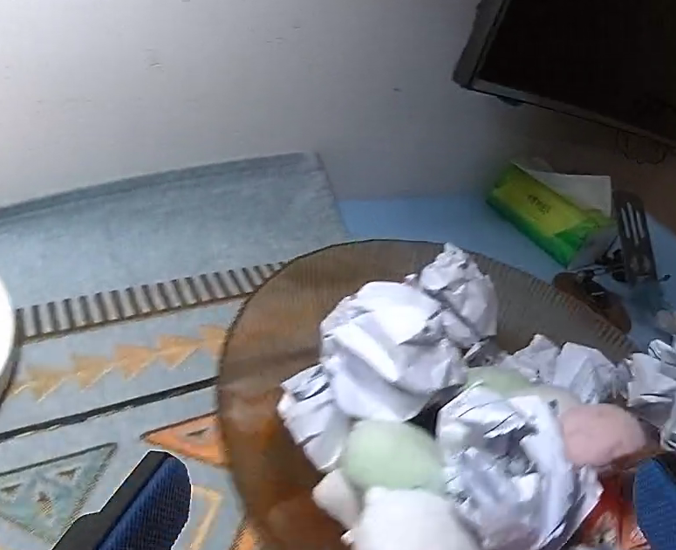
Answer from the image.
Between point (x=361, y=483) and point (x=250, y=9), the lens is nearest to point (x=361, y=483).
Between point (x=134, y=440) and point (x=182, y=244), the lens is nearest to point (x=134, y=440).
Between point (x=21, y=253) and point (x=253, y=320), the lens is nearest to point (x=253, y=320).
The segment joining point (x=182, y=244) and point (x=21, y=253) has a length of 0.12m.
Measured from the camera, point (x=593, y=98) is 0.43m away.
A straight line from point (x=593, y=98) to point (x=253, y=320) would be 0.37m long.
